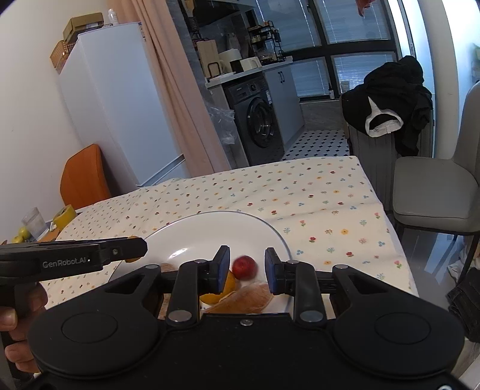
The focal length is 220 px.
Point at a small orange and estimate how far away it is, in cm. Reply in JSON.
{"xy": [209, 299], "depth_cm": 18.1}
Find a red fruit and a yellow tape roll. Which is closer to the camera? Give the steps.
Red fruit: pixel (244, 268), depth ≈ 20.3 cm
Yellow tape roll: pixel (67, 214), depth ≈ 48.8 cm
Depths: 20.3 < 48.8
Closer: red fruit
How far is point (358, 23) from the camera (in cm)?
157.9
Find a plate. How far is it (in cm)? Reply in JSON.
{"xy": [194, 237], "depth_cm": 26.4}
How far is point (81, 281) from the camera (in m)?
0.285
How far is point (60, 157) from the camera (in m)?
1.026
